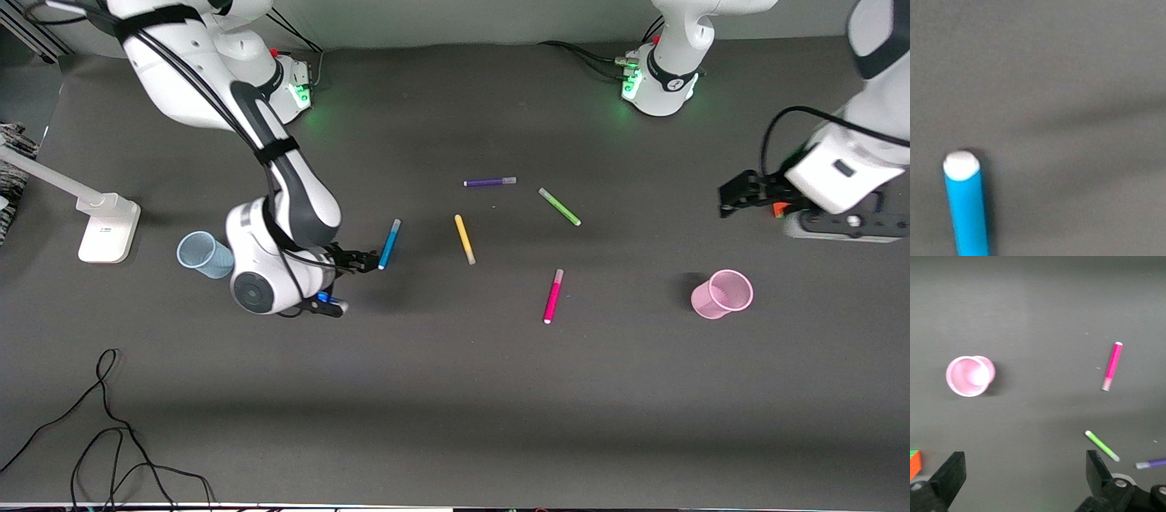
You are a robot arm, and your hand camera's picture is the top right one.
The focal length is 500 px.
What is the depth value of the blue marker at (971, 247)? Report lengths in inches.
9.3 inches
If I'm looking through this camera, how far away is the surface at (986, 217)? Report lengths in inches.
9.4 inches
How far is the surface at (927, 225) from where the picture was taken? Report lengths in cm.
24.3 centimetres
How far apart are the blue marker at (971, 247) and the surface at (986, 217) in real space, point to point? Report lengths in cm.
1.6 centimetres
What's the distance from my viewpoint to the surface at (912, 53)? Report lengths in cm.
18.9 centimetres
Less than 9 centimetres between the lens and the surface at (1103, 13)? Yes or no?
no
